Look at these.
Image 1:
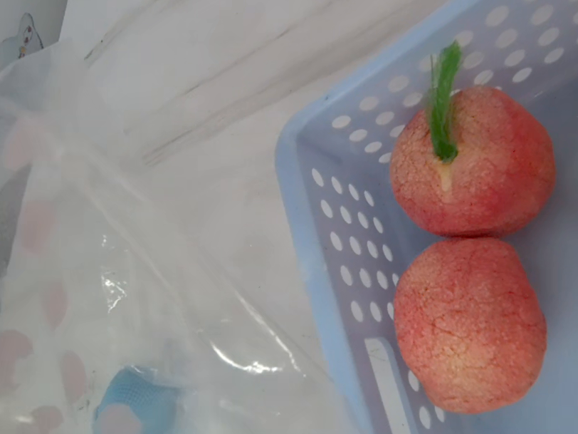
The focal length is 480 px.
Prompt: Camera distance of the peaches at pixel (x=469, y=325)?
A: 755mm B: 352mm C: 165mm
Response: C

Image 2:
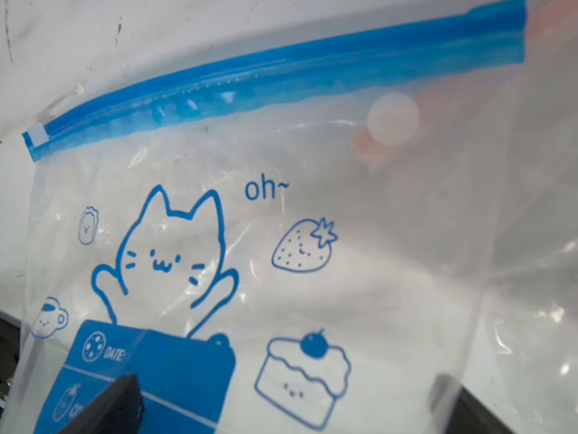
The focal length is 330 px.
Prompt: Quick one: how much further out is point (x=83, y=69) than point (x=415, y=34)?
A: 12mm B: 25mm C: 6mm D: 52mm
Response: D

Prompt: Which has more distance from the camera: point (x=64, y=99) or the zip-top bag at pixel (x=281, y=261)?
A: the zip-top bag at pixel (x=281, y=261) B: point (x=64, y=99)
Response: B

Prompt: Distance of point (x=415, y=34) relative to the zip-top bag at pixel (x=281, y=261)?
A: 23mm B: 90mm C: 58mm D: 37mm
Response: B

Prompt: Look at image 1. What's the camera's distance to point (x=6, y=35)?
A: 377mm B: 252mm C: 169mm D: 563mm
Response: D

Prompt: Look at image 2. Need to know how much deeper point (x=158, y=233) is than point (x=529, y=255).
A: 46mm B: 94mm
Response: A

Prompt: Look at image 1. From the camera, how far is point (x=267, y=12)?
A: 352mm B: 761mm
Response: A

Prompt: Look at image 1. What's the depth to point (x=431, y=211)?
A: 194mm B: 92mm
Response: A

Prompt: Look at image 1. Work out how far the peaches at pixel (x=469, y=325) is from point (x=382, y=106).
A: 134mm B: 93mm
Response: B

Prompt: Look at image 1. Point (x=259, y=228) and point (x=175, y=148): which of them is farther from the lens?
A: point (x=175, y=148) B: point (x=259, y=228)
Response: A

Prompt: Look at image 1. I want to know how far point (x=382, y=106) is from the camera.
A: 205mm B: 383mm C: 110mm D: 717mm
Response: A

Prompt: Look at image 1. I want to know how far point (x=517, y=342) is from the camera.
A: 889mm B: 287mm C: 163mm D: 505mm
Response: C

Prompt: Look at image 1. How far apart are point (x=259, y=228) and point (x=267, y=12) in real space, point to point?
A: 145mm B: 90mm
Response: A

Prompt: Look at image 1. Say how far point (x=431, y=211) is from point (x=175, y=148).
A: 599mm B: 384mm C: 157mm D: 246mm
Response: D

